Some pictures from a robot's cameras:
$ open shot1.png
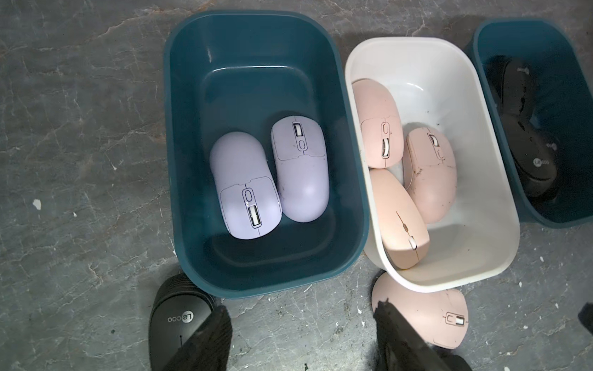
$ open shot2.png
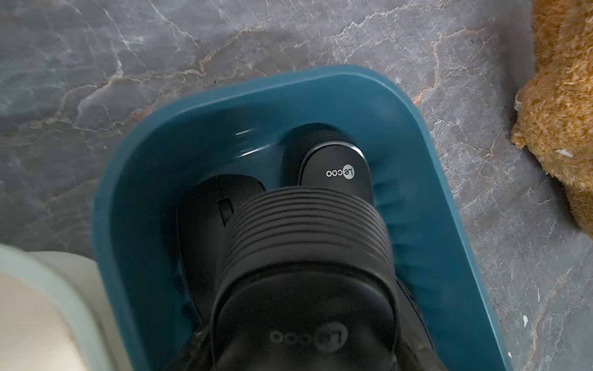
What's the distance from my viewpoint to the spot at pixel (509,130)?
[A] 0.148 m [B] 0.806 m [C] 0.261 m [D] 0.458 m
[C] 0.261 m
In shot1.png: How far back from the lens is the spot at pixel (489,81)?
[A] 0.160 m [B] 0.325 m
[B] 0.325 m
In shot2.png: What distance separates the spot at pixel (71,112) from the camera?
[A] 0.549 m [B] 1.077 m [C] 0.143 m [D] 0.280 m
[C] 0.143 m
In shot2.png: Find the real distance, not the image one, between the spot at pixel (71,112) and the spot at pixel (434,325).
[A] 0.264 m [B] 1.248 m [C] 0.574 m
[A] 0.264 m
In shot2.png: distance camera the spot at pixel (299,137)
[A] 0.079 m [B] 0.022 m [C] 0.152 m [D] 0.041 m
[C] 0.152 m
